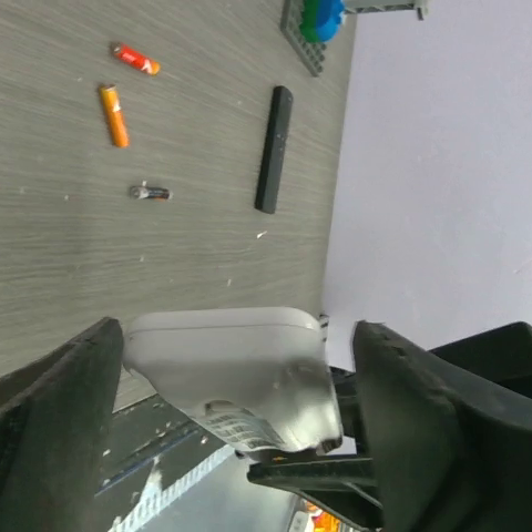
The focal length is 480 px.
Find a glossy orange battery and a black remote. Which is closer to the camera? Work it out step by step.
Glossy orange battery: pixel (108, 89), depth ≈ 33.0 cm
Black remote: pixel (282, 105), depth ≈ 57.4 cm
Compare the depths: 33.0 < 57.4
Answer: glossy orange battery
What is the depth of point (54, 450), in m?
0.091
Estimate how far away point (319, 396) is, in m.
0.132
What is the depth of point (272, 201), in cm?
59.0
